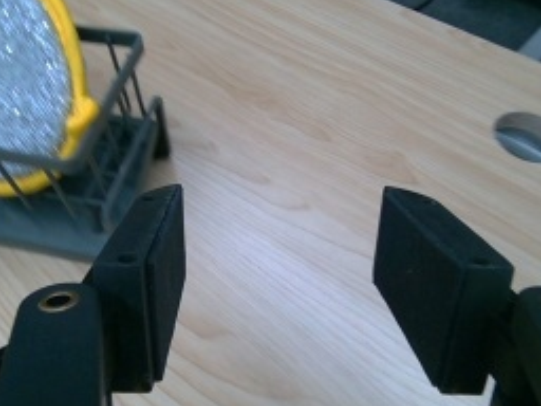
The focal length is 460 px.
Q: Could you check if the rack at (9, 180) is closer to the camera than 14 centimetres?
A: no
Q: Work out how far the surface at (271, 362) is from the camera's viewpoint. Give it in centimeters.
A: About 24.8 centimetres from the camera.
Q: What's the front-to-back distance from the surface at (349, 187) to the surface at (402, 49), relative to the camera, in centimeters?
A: I'd say 8.2 centimetres.
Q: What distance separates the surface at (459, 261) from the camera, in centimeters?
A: Its depth is about 7.6 centimetres.
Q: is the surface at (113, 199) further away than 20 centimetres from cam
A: yes
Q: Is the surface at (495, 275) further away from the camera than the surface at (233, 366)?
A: no
